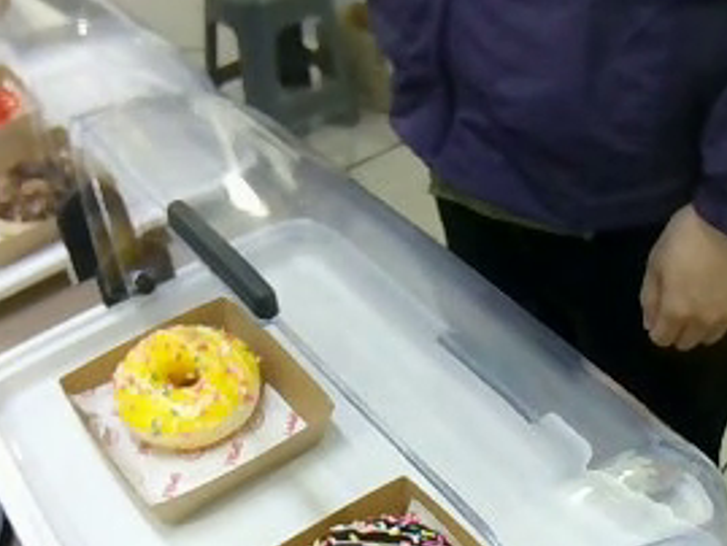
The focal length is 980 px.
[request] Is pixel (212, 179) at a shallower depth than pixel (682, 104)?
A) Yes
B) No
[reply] A
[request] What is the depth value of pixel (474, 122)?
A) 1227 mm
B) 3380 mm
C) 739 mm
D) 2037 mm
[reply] C
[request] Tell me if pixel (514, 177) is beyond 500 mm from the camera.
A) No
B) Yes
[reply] B
